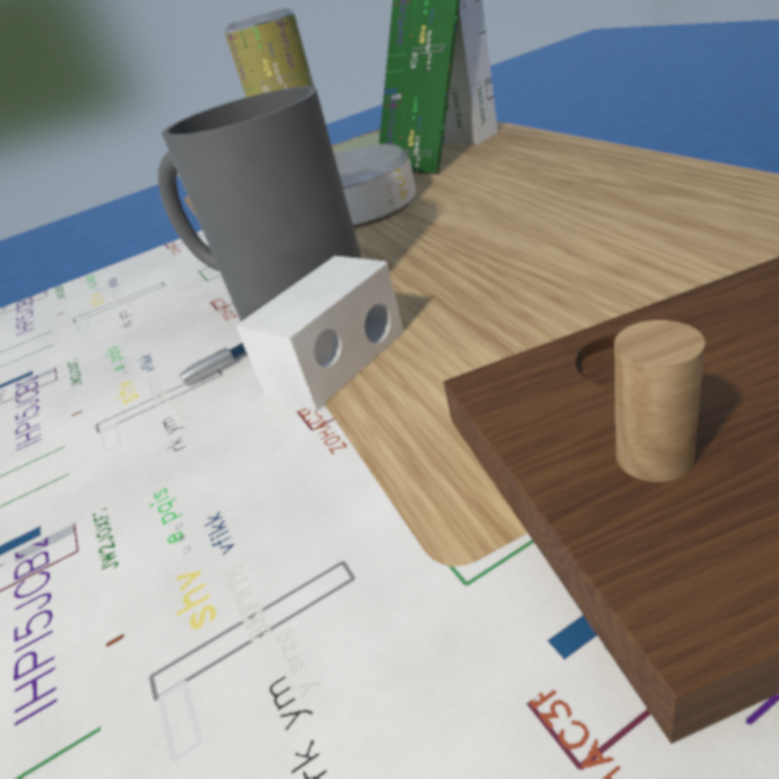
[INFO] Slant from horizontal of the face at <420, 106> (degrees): 63 degrees
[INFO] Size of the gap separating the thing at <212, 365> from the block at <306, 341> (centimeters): 3.5 centimeters
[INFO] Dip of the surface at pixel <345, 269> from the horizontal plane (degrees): 0 degrees
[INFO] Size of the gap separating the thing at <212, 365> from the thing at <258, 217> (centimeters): 1.2 centimeters
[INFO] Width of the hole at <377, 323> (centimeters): 1.9 centimeters
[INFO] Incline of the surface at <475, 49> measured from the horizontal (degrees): 90 degrees
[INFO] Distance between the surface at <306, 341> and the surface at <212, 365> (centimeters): 7.7 centimeters
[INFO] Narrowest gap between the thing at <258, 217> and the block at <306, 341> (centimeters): 0.9 centimeters
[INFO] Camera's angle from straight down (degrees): 55 degrees
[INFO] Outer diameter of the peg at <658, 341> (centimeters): 2.0 centimeters
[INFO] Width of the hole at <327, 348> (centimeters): 1.6 centimeters
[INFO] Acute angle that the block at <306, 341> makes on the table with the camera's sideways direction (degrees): 53 degrees
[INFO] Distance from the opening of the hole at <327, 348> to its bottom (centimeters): 0.4 centimeters
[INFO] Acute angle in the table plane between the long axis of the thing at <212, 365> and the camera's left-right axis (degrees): 36 degrees
